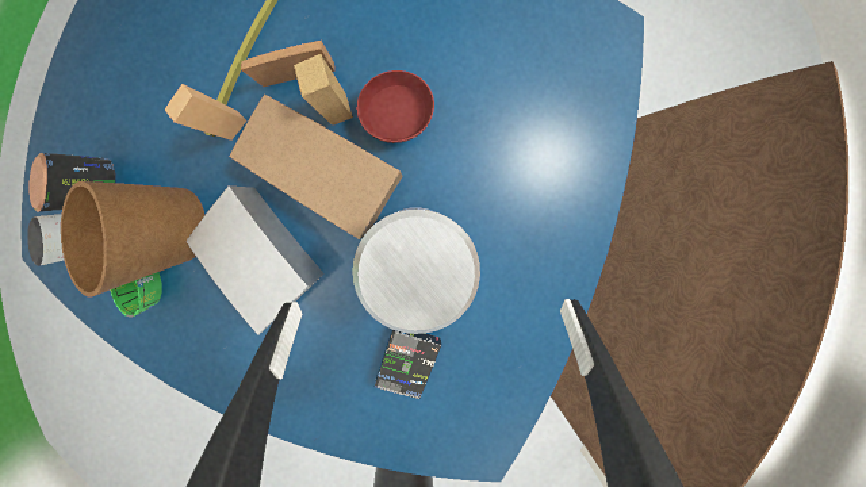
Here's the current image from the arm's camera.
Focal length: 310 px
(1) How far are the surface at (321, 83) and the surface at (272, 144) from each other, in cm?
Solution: 7 centimetres
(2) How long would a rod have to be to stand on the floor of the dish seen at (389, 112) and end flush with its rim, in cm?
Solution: 2 centimetres
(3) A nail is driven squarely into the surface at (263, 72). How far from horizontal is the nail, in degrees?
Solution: 0 deg
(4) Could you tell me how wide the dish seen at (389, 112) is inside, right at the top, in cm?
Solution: 6 centimetres
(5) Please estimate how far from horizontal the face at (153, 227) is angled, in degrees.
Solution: 88 deg
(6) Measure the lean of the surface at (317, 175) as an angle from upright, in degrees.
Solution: 90 deg
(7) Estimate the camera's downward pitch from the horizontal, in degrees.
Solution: 82 deg
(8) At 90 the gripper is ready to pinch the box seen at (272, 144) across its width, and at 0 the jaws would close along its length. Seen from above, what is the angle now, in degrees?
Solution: 32 deg
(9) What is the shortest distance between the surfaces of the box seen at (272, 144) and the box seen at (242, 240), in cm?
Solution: 2 centimetres
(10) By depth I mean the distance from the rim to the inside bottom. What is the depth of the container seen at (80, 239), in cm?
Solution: 13 centimetres
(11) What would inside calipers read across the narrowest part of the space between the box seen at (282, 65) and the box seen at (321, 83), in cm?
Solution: 3 centimetres
